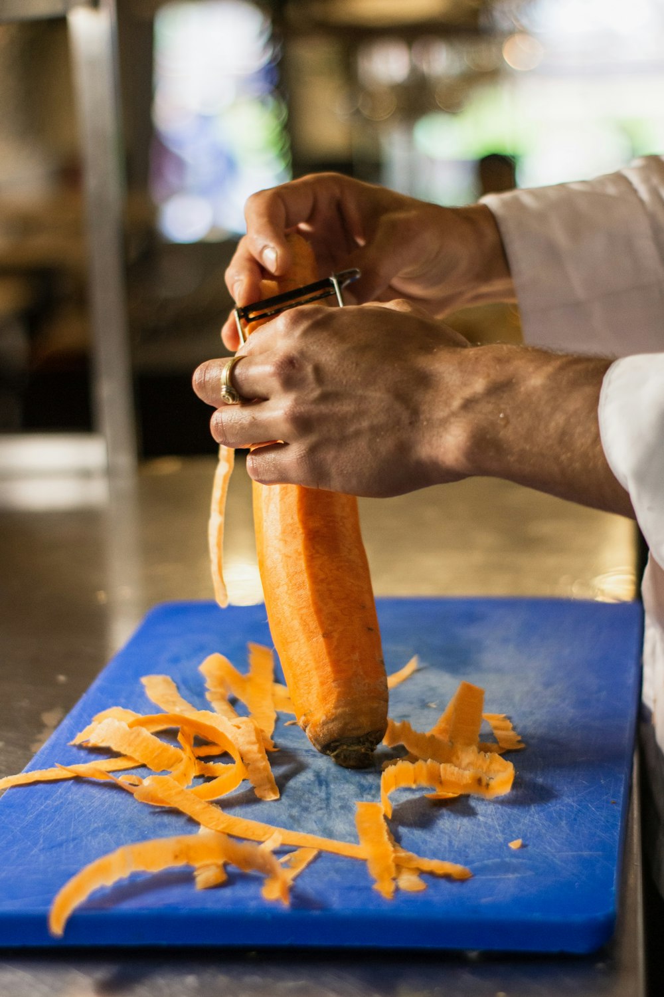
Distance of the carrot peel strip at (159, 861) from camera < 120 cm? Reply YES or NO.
YES.
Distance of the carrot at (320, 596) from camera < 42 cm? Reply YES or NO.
NO.
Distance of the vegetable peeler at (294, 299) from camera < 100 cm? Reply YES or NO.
YES.
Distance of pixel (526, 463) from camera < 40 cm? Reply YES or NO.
NO.
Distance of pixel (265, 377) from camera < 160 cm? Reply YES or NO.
YES.
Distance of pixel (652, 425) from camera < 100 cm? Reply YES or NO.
YES.
